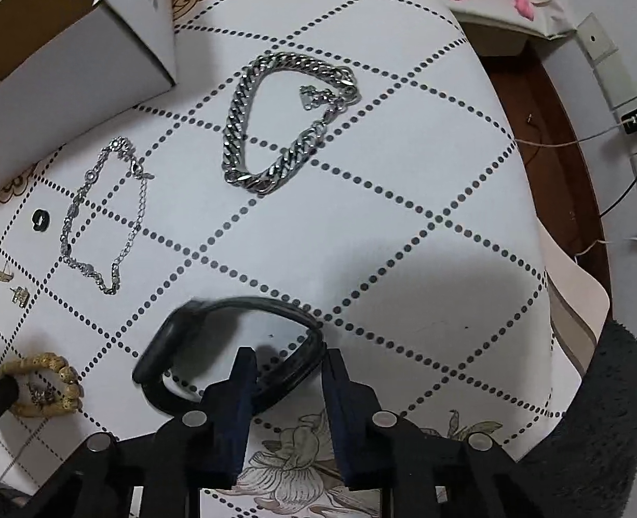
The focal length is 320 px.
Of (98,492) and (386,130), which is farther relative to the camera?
(386,130)

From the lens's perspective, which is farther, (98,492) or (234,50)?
(234,50)

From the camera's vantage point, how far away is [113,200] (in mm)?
134

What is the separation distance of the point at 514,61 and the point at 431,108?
0.740 m

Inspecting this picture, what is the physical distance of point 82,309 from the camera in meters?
0.133

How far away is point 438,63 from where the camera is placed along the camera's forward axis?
13.1cm

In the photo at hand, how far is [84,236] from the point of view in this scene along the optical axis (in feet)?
0.440

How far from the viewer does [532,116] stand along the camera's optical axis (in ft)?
1.854

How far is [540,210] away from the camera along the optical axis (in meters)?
0.564

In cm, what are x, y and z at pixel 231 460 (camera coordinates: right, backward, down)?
(-2.0, -6.4, 4.8)

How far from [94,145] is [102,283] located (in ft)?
0.252

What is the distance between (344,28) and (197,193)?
113 mm

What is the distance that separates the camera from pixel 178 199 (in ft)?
0.438

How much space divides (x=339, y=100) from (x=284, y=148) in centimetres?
3.4

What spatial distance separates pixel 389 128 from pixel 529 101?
0.715 m

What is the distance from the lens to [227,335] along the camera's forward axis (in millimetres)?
131

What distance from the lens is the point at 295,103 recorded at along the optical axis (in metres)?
0.134

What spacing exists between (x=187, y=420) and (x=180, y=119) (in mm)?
132

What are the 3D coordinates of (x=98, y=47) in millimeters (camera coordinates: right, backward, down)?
(-84, -84, -88)

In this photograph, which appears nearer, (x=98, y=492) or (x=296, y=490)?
(x=98, y=492)

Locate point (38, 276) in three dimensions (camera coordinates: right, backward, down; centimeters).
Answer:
(-16.3, -13.4, 0.8)
